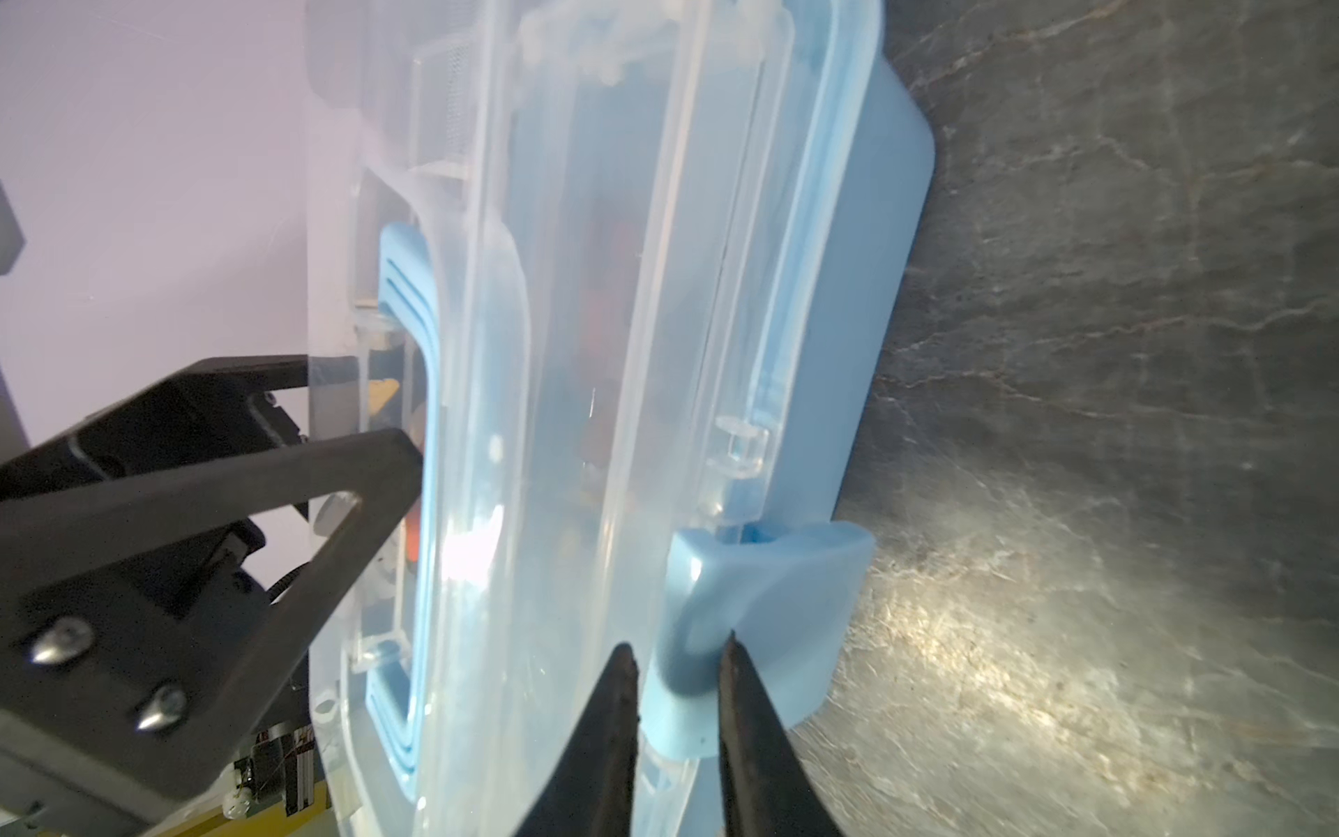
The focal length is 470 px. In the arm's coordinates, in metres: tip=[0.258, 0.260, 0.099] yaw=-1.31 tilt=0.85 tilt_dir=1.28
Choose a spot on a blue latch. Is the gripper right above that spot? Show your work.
Blue latch: at (775, 610)
Spot straight below the gripper: (673, 676)
Offset right in the image ≈ 0.014 m
Offset up in the image ≈ 0.012 m
Image right, in the arm's axes = (cos(yaw), sin(yaw)) = (cos(-1.31), sin(-1.31)) = (0.258, -0.966)
Image up, in the arm's axes = (-sin(yaw), cos(yaw)) = (0.966, 0.258)
Move = offset right × image right + offset up × image up = 0.014 × (0.258, -0.966) + 0.012 × (0.966, 0.258) = (0.015, -0.010) m
New position = tip + move = (0.258, 0.260) + (0.015, -0.010) = (0.273, 0.250) m
Length of the move = √(0.015² + (-0.010)²) = 0.018 m
Lined up (within 0.02 m)? 0.018 < 0.02, so yes
